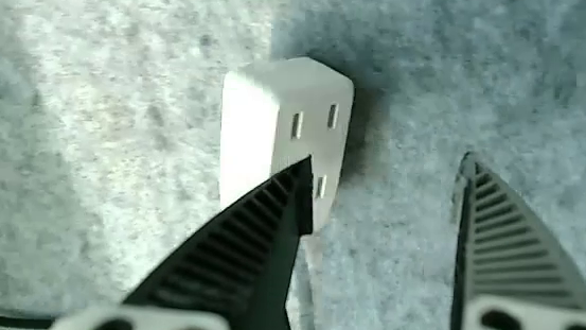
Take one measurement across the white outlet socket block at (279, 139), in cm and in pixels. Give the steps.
Physical size ≈ 3.5 cm
Endpoints: (220, 129), (343, 151)
Size in pixels = sqrt((343 - 220)^2 + (151 - 129)^2) = 125 px
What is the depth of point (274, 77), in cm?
11.8
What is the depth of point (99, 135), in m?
0.150
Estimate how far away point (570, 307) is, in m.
0.078
